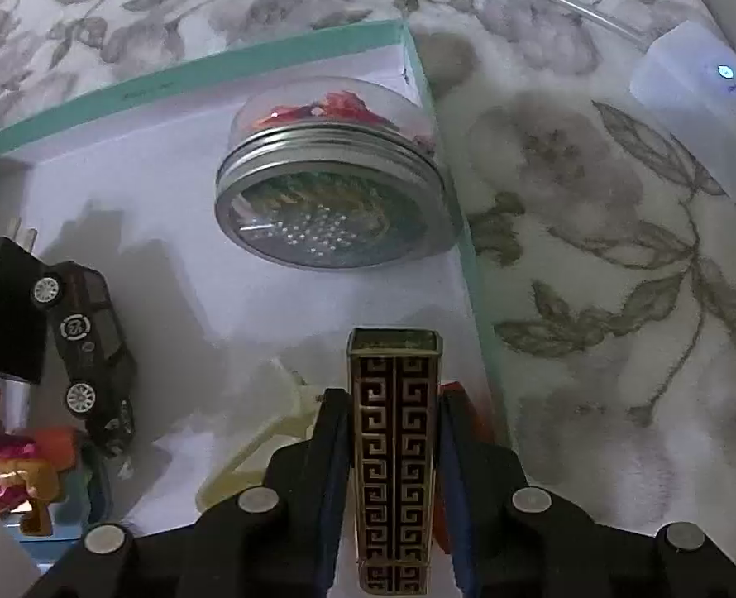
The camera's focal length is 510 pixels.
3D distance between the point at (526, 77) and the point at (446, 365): 13 centimeters
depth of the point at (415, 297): 18 centimeters
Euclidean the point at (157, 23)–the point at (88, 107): 8 centimeters
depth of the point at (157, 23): 24 centimeters
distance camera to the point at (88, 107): 20 centimeters
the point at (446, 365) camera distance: 17 centimeters
